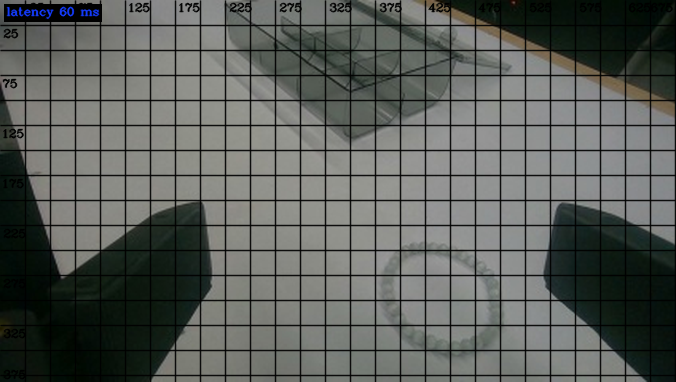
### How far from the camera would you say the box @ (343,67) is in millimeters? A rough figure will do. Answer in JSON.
{"value_mm": 324}

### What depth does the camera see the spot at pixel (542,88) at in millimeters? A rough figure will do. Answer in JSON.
{"value_mm": 365}

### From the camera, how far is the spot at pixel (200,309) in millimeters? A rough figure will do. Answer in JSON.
{"value_mm": 164}

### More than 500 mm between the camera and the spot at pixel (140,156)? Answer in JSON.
{"value": false}

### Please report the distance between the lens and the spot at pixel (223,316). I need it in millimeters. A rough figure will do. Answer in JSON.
{"value_mm": 163}

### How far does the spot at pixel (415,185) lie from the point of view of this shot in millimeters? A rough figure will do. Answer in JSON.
{"value_mm": 240}

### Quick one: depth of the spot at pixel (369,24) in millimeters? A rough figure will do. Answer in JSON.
{"value_mm": 352}

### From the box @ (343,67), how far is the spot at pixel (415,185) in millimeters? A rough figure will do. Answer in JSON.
{"value_mm": 148}

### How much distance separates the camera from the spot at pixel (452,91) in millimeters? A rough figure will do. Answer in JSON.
{"value_mm": 340}

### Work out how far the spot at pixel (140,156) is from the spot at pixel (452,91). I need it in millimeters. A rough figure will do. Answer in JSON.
{"value_mm": 279}

